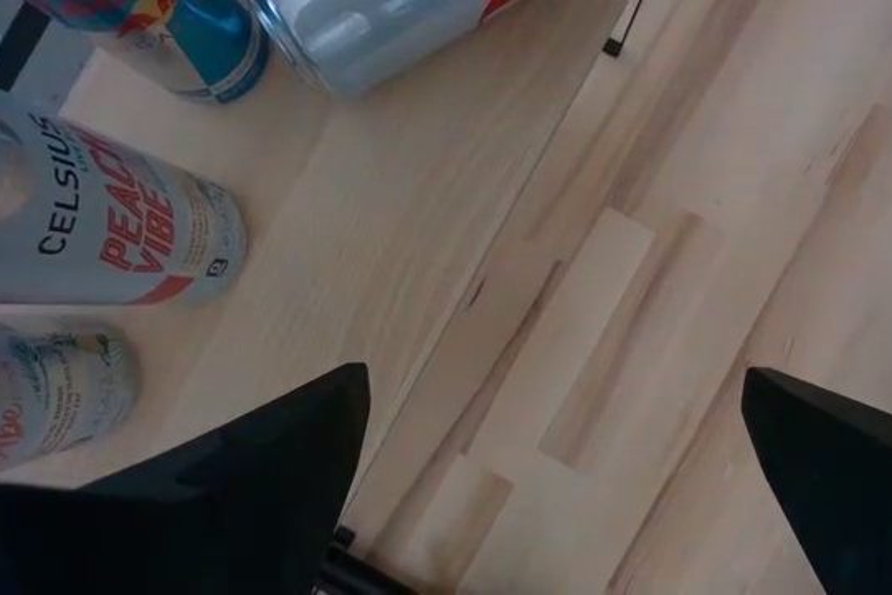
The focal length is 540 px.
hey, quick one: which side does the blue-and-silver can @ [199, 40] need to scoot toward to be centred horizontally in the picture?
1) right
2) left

1) right

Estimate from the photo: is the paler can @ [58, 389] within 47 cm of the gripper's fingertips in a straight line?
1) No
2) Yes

2) Yes

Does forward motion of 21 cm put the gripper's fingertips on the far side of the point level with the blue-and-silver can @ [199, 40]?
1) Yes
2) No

1) Yes

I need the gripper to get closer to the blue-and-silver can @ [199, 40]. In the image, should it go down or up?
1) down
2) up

2) up

